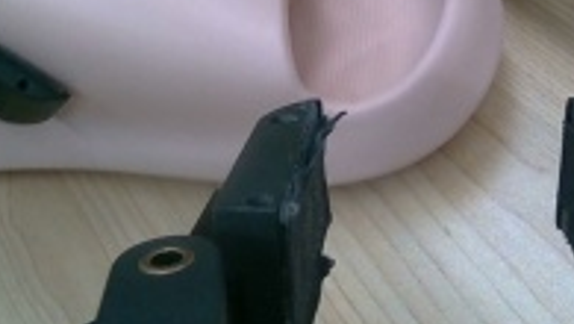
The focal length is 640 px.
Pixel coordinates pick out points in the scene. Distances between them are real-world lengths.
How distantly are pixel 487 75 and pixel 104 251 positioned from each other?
5.41 inches

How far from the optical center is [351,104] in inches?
7.19

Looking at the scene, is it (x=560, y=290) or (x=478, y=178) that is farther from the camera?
(x=478, y=178)

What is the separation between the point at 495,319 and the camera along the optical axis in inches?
6.77

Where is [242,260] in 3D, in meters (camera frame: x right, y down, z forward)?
(-0.005, 0.011, 0.075)

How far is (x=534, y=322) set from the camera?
0.168m

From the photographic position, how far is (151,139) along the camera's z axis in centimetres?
20.9

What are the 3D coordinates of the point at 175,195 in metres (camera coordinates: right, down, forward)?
(-0.037, 0.011, 0.226)

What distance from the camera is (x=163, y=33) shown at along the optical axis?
0.180 m

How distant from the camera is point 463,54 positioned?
0.179 meters

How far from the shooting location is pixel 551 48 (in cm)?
20.2

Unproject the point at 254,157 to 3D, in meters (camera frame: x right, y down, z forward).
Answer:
(-0.004, -0.001, 0.086)

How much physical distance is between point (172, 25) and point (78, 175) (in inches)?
3.50

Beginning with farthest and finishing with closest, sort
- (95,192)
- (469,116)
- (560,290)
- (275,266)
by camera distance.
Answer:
1. (95,192)
2. (469,116)
3. (560,290)
4. (275,266)

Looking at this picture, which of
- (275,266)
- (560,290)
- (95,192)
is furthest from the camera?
(95,192)

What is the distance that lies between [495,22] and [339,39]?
0.049 meters

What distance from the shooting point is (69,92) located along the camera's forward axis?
0.194 meters

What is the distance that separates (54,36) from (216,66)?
4.6 centimetres

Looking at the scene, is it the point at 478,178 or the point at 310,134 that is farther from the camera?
the point at 478,178

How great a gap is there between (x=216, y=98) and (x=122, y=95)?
1.15 inches

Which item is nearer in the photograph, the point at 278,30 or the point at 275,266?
the point at 275,266

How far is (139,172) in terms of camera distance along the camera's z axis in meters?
0.224

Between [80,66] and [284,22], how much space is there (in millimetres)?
60
